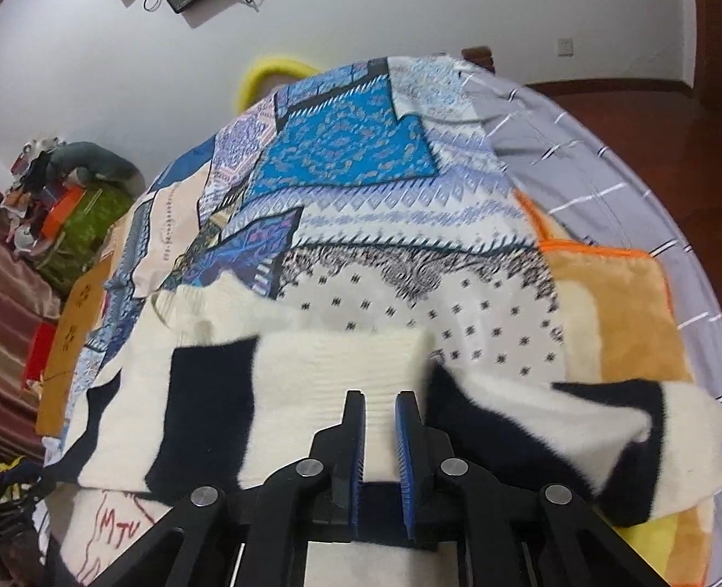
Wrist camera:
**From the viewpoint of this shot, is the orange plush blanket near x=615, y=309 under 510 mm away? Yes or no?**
Yes.

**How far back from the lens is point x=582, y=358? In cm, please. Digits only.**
20.8

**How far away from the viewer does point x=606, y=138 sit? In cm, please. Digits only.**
94.9

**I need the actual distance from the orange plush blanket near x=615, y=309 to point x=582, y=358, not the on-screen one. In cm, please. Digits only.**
5.2

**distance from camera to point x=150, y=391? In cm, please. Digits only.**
23.0

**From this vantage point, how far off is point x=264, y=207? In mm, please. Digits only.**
361

